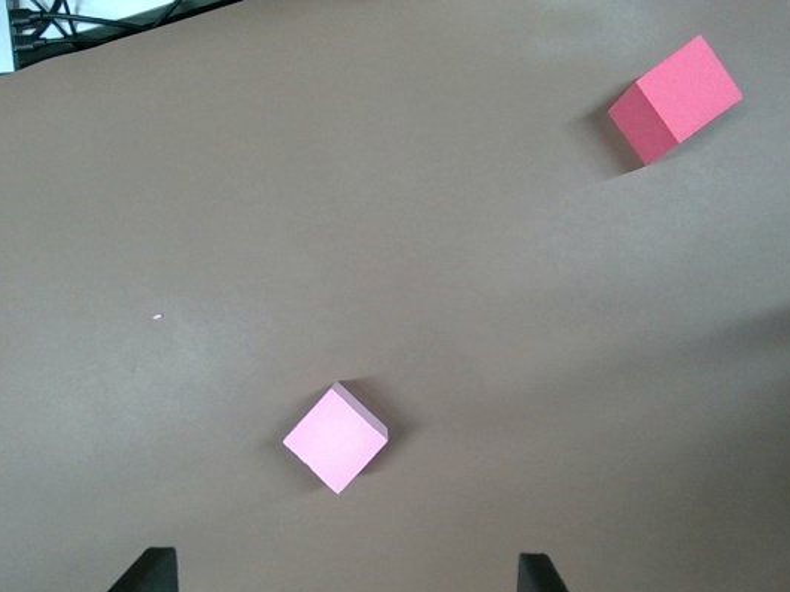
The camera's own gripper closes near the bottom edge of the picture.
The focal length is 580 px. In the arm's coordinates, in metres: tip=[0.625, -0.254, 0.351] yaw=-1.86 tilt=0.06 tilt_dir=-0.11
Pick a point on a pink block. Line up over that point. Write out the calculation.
Pink block: pixel (339, 436)
Spot straight below the gripper: (376, 433)
Offset right in the image ≈ -0.031 m
Offset up in the image ≈ -0.002 m
Image right, in the arm's axes = (cos(yaw), sin(yaw)) = (cos(-1.86), sin(-1.86)) = (-0.285, -0.958)
Image up, in the arm's axes = (-sin(yaw), cos(yaw)) = (0.958, -0.285)
Move = offset right * image right + offset up * image up = -0.031 * (-0.285, -0.958) + (-0.002) * (0.958, -0.285) = (0.007, 0.030) m
Goal = tip + move = (0.625, -0.254) + (0.007, 0.030) = (0.632, -0.224) m
Distance to move = sqrt(0.007^2 + 0.030^2) = 0.031 m
Already lined up (within 0.02 m)? 0.031 >= 0.02, so no
